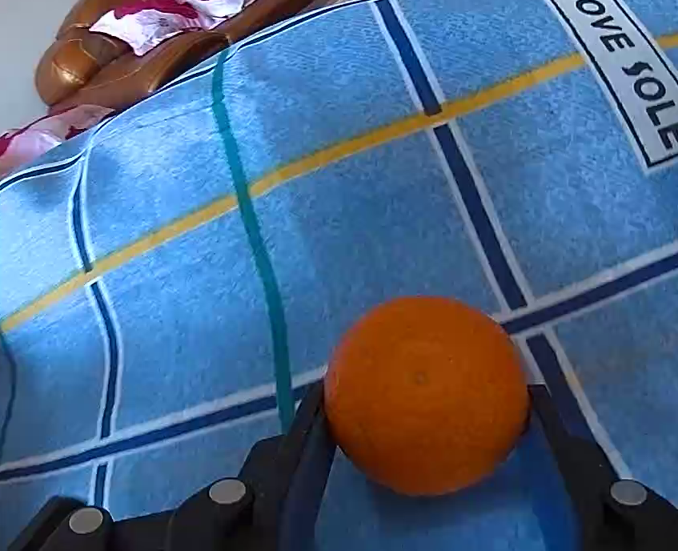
The camera is separated from the blue checked cloth located at column 338, row 199 by 17.7 cm.
The scene depth at the orange located at column 427, row 392 is 9.6 cm.
Looking through the camera, the surface at column 158, row 547 is about 7.0 cm away.
Seen from the camera, the surface at column 325, row 178 lies at a depth of 17.9 cm.
Of the pair the surface at column 31, row 395 and the surface at column 443, row 31, the one farther out is the surface at column 31, row 395.
Comparing the surface at column 603, row 311 and the surface at column 607, row 425, the smaller distance from the camera belongs to the surface at column 607, row 425.
The scene depth at the surface at column 333, row 146 is 18.0 cm.
